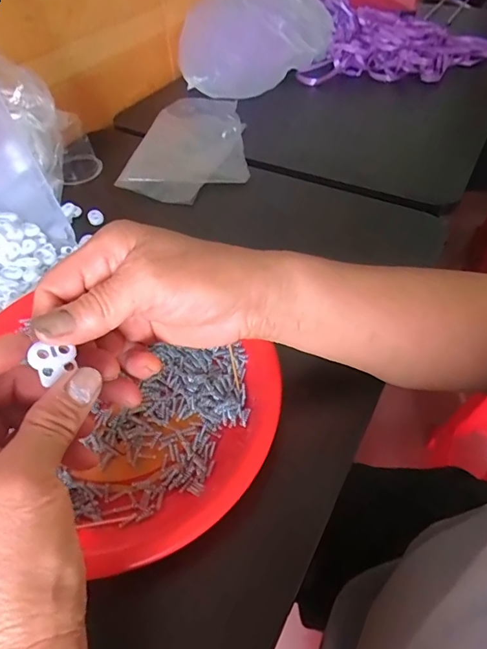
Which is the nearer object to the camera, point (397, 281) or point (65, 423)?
point (65, 423)

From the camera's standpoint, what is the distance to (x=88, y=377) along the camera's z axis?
0.213 meters

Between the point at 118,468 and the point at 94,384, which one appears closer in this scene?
the point at 94,384

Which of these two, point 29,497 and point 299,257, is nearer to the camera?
point 29,497

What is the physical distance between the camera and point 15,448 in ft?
0.592

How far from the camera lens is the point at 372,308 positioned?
0.916 feet

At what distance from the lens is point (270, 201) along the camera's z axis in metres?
0.567

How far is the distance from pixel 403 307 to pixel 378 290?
0.020 metres

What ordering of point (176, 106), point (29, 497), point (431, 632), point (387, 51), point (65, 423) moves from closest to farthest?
1. point (29, 497)
2. point (65, 423)
3. point (431, 632)
4. point (176, 106)
5. point (387, 51)

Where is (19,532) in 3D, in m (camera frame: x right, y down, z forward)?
(-0.082, 0.076, 0.167)

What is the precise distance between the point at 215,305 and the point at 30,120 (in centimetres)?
31.7

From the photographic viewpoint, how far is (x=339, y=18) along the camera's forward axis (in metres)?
0.736

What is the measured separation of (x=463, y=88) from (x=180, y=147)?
0.497 metres

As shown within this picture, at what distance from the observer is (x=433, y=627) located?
0.253 meters

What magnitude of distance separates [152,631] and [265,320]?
0.651 feet

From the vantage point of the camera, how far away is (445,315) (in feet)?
0.957

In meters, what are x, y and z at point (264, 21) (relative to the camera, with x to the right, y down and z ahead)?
(0.031, -0.442, 0.622)

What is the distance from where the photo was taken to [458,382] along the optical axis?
1.043 feet

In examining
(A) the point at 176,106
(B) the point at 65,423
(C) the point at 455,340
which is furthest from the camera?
(A) the point at 176,106

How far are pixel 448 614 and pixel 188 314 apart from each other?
216 mm

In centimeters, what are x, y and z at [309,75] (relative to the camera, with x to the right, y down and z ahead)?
(10.7, -40.5, 70.0)

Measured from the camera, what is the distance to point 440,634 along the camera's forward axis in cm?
24.6

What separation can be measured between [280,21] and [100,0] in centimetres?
25.2
